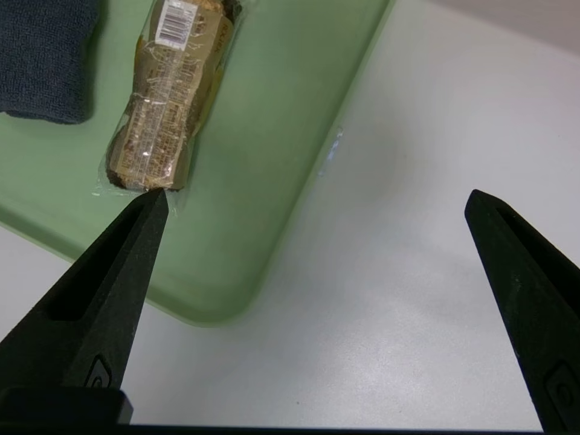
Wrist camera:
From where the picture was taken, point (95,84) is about 24.4 centimetres away.
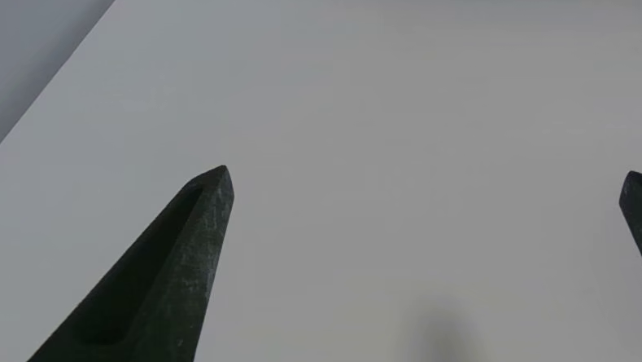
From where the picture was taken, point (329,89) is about 31.8 centimetres away.
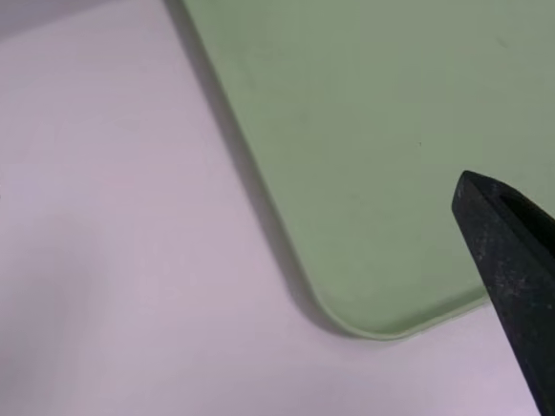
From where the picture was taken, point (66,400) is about 27.3 centimetres away.
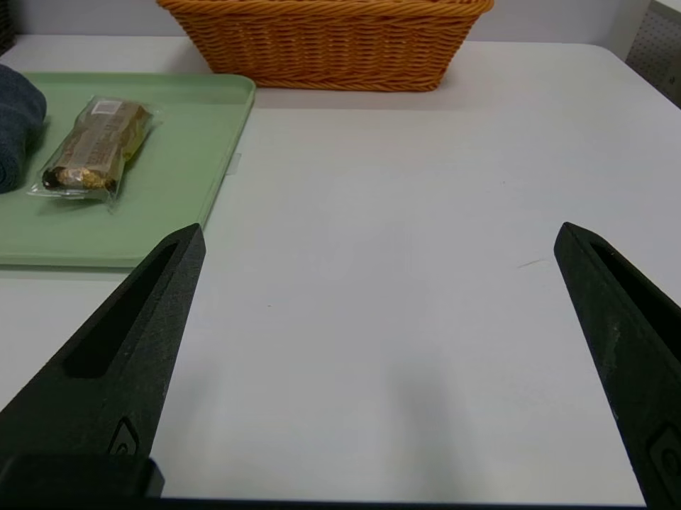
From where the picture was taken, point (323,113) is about 41.4 centimetres away.
